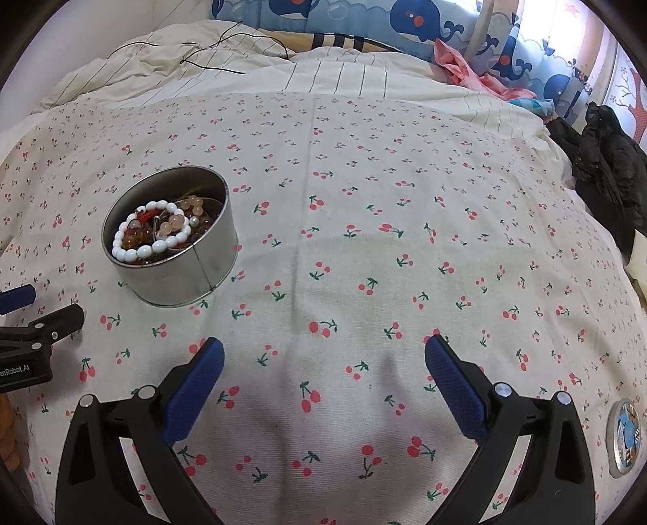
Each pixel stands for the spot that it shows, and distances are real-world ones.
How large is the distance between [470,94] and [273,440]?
0.809m

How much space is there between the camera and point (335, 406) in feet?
0.374

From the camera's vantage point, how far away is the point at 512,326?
15.0cm

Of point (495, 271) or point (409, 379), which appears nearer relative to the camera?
point (409, 379)

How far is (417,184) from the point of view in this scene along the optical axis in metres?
0.225

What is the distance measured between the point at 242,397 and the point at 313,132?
299mm

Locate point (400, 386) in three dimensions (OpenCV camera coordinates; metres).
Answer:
(0.044, 0.066, 0.127)

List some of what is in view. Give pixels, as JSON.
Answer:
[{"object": "thin black cable", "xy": [217, 43]}, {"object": "white bead bracelet", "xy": [151, 238]}, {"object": "black jacket", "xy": [607, 170]}]

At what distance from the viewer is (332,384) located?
0.123 metres

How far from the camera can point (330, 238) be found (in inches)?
6.91

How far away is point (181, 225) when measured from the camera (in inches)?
5.51

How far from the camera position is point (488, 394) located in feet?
0.203

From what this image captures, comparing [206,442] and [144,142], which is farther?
[144,142]

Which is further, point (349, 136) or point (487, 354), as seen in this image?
point (349, 136)

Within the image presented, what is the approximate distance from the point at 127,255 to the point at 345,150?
0.797 feet

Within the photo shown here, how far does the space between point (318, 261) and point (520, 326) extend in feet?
0.555

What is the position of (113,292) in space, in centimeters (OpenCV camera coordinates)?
(-15.8, 1.6, 13.7)

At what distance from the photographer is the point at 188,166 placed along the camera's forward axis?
16.0 centimetres
